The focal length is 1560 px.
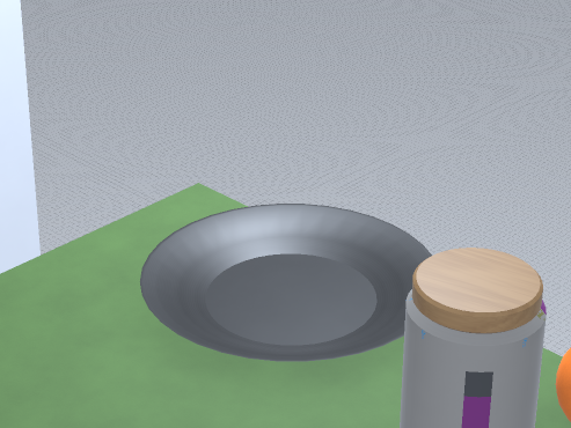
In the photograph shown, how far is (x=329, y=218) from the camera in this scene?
126.7cm

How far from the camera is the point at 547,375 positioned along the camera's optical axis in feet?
3.633

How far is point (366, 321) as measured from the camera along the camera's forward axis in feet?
3.809

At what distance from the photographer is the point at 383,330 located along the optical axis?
113.3 centimetres

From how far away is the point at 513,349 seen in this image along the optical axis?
92.4 cm

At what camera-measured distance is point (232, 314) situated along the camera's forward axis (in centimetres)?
116.8

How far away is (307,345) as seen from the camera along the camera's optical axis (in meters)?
1.131

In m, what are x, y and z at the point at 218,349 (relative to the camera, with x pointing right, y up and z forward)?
(-0.047, -0.095, 1.093)

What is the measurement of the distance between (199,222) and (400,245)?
16.2cm

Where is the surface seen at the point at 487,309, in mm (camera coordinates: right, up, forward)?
(119, -56, 915)

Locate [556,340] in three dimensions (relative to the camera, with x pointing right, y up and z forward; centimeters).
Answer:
(47.4, -22.2, 271.5)

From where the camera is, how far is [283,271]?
1223 millimetres

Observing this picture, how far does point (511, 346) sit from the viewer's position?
92.1 centimetres
